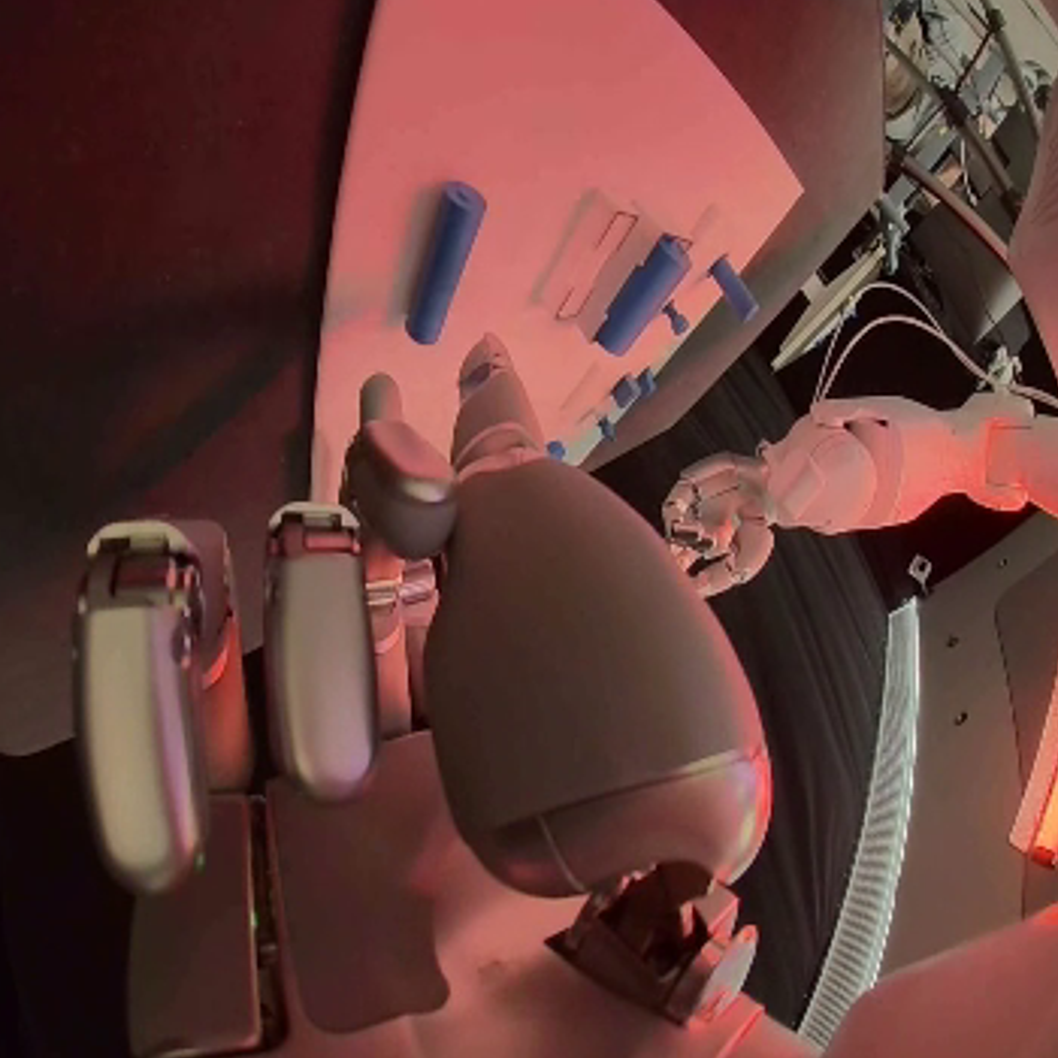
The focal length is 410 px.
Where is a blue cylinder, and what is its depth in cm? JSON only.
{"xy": [460, 210], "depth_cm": 11.0}
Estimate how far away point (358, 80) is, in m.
0.078
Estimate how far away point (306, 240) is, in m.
0.108
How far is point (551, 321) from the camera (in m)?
0.216
